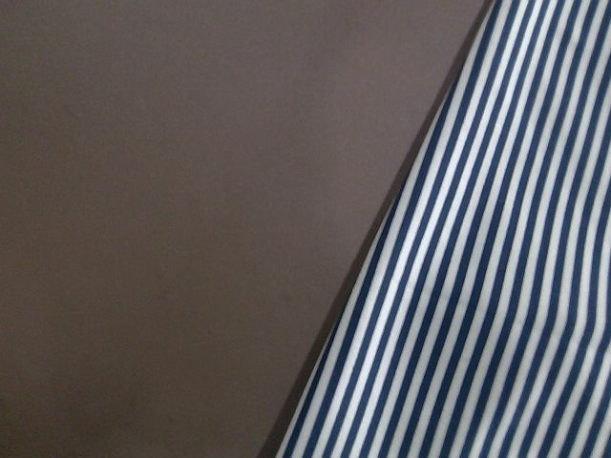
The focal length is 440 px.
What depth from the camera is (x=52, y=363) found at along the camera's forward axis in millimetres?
162

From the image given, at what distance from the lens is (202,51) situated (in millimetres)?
174

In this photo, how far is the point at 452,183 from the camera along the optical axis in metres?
0.17

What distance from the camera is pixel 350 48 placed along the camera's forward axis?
17.4cm

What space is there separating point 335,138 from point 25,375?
144 millimetres

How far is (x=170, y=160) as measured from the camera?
0.556ft

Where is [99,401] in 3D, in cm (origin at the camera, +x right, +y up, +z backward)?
(-7.4, -6.1, -16.0)

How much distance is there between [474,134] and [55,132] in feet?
0.53

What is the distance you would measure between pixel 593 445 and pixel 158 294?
163mm

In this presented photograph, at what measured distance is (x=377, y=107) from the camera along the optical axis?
0.17 metres

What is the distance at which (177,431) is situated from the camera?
0.520ft

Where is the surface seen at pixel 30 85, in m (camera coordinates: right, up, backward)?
(-0.108, 0.058, -0.174)

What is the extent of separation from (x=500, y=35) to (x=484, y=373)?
0.13 metres

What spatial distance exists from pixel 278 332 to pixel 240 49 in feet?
0.36

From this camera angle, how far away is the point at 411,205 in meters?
0.17

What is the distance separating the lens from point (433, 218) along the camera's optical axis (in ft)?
0.54

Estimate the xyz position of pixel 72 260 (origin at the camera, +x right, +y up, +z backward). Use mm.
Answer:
(-87, -11, -166)

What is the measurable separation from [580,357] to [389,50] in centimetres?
13.4
